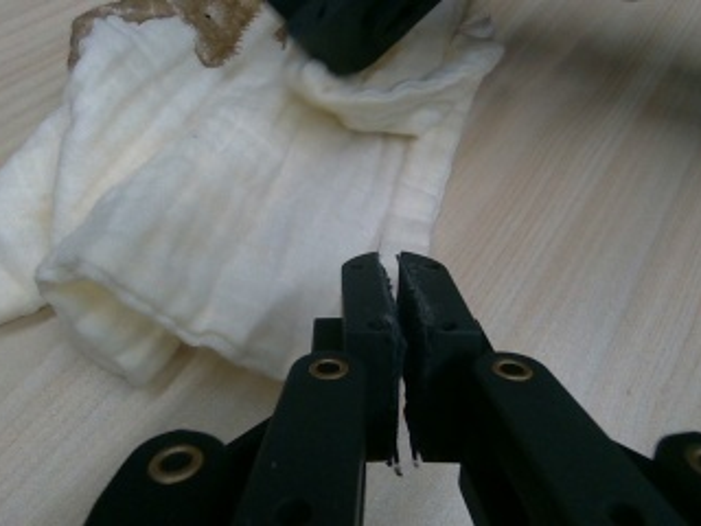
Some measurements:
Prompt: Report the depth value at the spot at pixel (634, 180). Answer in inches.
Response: 7 in

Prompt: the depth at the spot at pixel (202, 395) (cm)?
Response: 12 cm

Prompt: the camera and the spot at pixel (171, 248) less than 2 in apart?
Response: no

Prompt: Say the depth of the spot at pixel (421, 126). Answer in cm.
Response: 16 cm

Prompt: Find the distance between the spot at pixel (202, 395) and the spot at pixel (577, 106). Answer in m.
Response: 0.19 m

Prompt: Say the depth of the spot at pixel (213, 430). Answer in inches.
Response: 5 in

